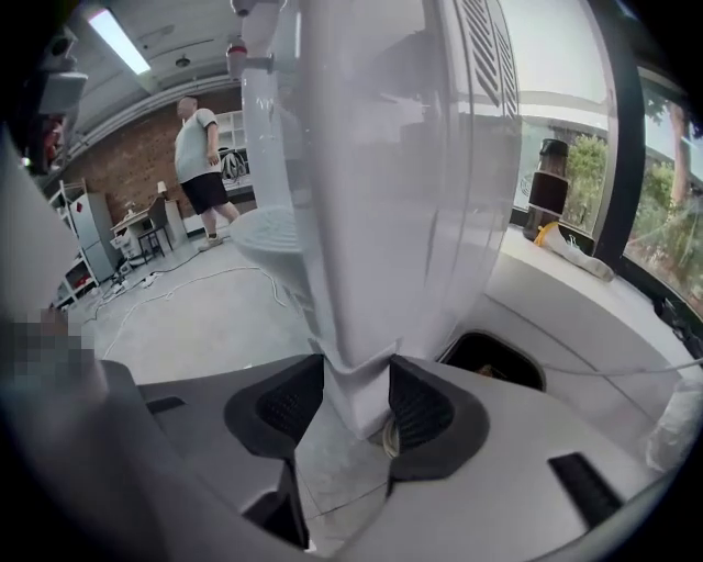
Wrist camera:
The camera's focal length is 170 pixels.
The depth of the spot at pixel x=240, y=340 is 556 millimeters.
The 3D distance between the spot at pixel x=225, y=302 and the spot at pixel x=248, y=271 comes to 313 millimeters.
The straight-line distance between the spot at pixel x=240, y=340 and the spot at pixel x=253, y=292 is 321 millimeters.
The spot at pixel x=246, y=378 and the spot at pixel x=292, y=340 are 577 millimeters apart.
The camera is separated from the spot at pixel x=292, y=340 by 571 millimeters.
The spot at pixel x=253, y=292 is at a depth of 812 millimeters.
